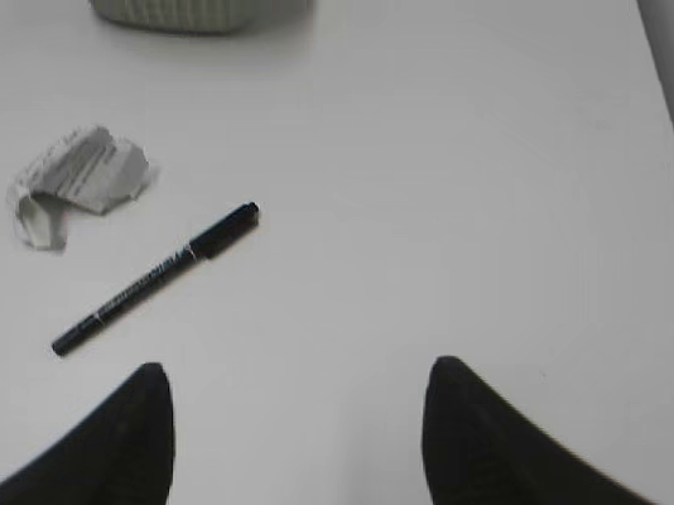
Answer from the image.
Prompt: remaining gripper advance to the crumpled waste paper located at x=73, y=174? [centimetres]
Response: 24.8

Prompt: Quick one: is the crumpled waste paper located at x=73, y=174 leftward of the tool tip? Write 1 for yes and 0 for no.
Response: 1

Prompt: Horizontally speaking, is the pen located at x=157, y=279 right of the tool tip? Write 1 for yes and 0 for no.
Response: 0

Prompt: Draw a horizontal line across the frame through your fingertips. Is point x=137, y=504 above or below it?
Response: below

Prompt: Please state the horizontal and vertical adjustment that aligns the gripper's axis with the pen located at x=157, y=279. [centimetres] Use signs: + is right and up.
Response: -7.8, -7.1

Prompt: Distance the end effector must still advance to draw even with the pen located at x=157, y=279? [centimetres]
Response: 21.9

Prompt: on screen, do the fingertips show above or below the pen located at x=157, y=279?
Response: below

